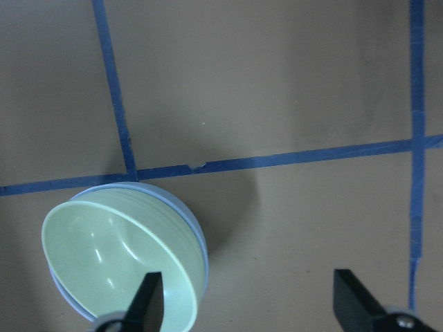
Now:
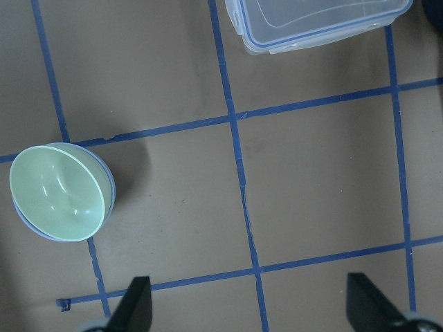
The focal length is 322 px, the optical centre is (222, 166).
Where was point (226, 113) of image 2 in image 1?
[408, 136]
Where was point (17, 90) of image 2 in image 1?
[55, 83]
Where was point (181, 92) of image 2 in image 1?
[329, 94]
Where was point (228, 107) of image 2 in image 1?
[414, 125]
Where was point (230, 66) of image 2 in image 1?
[430, 49]
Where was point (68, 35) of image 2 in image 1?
out of view
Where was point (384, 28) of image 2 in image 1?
out of view
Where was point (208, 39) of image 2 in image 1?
out of view
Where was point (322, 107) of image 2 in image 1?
out of view
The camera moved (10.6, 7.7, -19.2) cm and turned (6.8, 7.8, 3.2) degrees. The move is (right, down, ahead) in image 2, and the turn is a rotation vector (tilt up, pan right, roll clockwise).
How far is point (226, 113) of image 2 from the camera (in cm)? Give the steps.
Same point in image 1: (408, 136)
Lens distortion: small
With the camera's turn undone = (408, 136) rotated by (-6.8, -7.8, -3.2) degrees = (352, 167)
Parallax in x = 352 − 226 = 126 px
Pixels from centre = 352 − 222 = 130 px
Depth = (focal length × move right − pixels from centre × move ahead) ÷ parallax = (322 × 10.6 − 130 × (-19.2)) ÷ 126 = (3413.2 − (-2496)) ÷ 126 = 5909.2 ÷ 126 = 46.9 cm
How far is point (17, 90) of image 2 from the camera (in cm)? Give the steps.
Same point in image 1: (55, 83)
Lens distortion: small
With the camera's turn undone = (55, 83) rotated by (-6.8, -7.8, -3.2) degrees = (-4, 129)
Parallax in y = 129 − 90 = 39 px
Pixels from centre = 129 − 166 = -37 px
Depth = (focal length × move down − pixels from centre × move ahead) ÷ parallax = (322 × 7.7 − (-37) × (-19.2)) ÷ 39 = (2479.4 − 710.4) ÷ 39 = 1769 ÷ 39 = 45.4 cm
